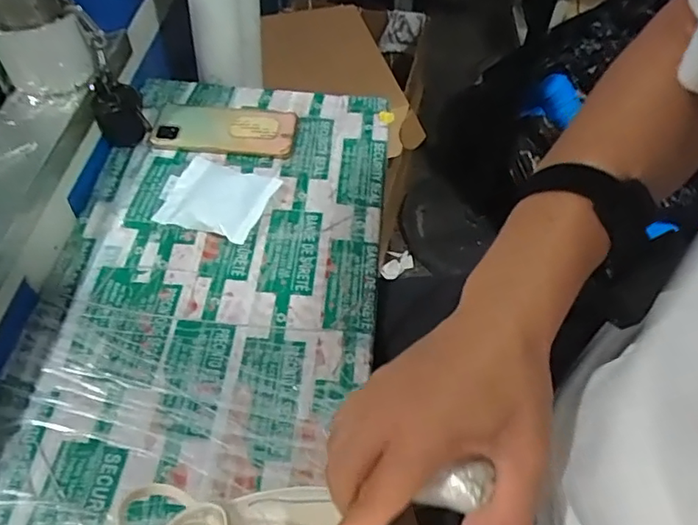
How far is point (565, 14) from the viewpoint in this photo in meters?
1.682

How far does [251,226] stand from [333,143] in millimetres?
169

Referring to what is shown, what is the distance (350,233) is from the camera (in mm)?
607

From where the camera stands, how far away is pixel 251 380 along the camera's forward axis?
0.494 meters

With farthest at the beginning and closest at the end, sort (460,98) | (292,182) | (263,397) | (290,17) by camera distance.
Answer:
(460,98) > (290,17) > (292,182) > (263,397)

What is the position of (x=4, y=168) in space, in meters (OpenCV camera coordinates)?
(-0.321, -0.087, 0.528)

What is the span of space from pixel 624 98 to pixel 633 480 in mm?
234

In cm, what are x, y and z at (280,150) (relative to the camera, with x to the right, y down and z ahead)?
(-8.0, -13.1, 66.7)

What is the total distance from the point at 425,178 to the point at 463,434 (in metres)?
1.247

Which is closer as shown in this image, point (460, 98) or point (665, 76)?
point (665, 76)

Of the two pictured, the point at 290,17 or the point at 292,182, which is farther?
the point at 290,17

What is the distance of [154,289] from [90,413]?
129mm

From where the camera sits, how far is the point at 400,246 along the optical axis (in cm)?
152.5

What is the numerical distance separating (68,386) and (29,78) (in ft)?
1.050

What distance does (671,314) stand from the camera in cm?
23.2

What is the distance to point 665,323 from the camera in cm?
23.4

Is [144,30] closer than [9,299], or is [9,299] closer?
[9,299]

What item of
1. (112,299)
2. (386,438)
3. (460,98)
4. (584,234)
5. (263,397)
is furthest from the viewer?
(460,98)

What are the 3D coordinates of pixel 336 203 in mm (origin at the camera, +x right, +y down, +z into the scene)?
(-14, -65, 625)

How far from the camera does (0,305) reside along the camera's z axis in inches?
19.77

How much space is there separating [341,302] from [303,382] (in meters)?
0.091

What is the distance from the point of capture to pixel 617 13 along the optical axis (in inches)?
63.02

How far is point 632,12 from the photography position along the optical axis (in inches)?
63.68
